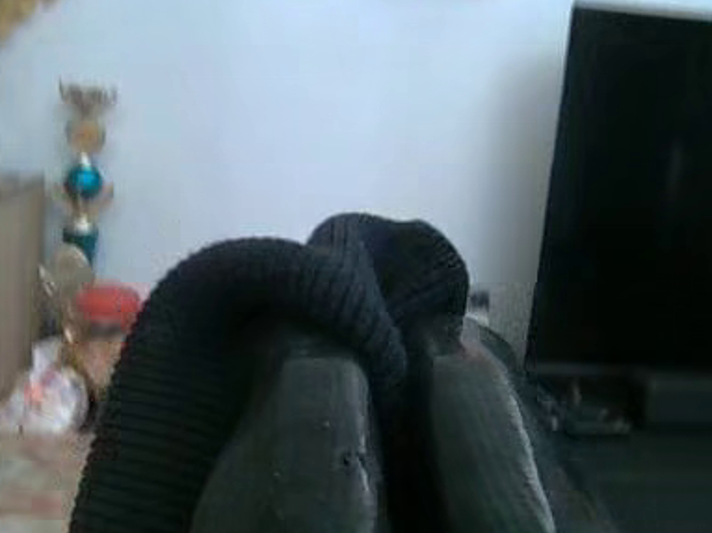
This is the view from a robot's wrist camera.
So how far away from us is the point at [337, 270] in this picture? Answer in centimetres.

8.4 cm

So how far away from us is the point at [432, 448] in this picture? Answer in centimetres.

7.1 cm

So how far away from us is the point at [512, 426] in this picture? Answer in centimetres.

7.2 cm

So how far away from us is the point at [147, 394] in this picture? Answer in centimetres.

8.9 cm

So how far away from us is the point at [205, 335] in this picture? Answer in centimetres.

9.0 cm

